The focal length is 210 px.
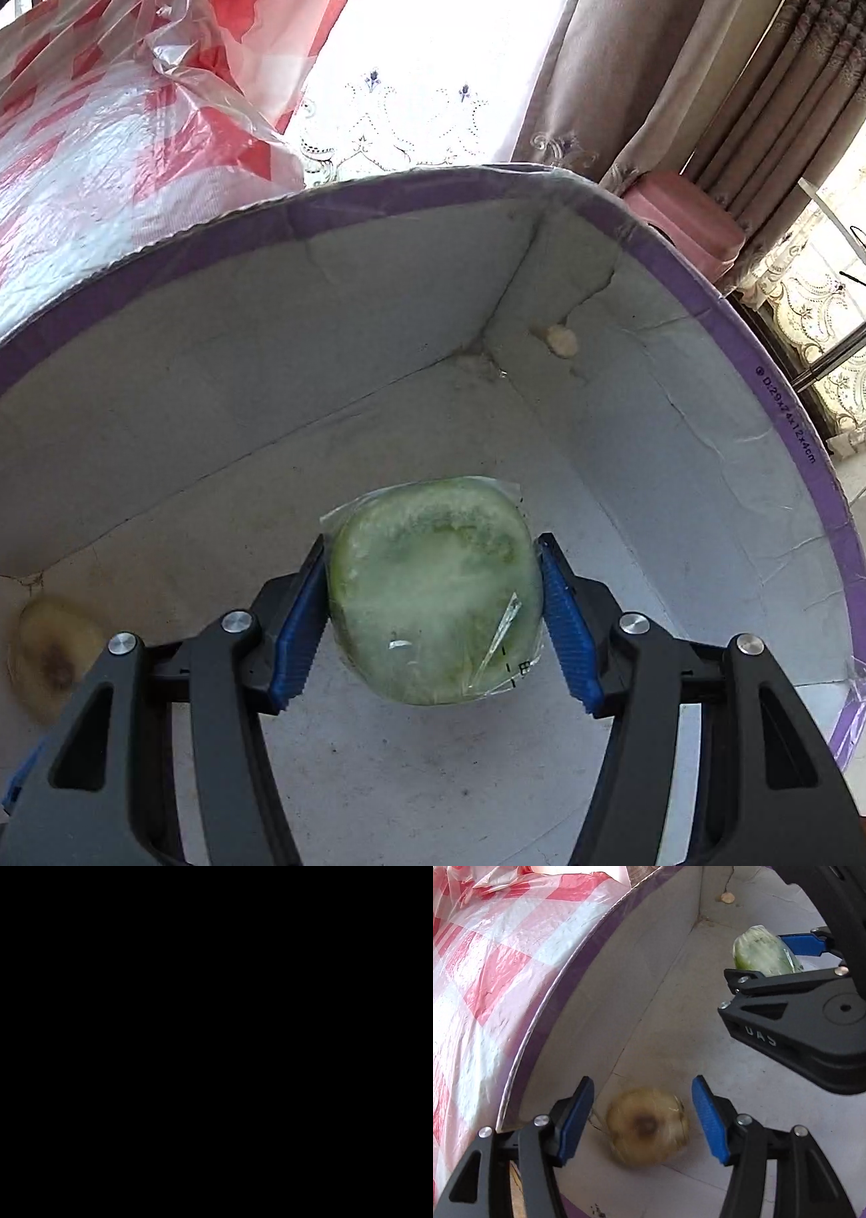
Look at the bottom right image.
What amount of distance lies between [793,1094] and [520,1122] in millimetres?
223

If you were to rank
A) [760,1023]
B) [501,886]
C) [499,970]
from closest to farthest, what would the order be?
[760,1023] < [499,970] < [501,886]

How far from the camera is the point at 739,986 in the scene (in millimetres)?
105

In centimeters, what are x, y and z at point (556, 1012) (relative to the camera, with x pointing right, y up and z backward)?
(-4.8, 1.5, -9.7)

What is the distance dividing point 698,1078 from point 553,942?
0.122 meters

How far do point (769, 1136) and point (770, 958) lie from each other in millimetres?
120

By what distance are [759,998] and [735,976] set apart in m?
0.050

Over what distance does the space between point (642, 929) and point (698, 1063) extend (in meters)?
0.124

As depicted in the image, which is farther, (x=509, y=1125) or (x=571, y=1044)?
(x=571, y=1044)

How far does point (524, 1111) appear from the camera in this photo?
0.090m

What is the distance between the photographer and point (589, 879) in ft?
0.402

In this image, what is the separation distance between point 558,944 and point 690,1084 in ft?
0.502

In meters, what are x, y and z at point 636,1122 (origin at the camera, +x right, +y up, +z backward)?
(-0.009, -0.059, -0.142)

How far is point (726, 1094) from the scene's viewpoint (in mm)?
172

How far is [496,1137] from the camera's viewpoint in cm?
6.2

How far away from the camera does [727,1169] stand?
15.0 cm

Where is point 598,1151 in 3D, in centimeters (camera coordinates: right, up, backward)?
(-4.6, -10.3, -16.7)

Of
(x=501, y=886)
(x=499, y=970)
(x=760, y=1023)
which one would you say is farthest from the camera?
(x=501, y=886)

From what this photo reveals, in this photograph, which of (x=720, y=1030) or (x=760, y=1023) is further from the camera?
(x=720, y=1030)

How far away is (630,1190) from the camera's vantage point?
0.502 feet

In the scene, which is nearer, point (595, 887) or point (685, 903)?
point (595, 887)

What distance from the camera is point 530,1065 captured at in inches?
3.53

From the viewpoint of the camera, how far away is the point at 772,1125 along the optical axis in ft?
0.512
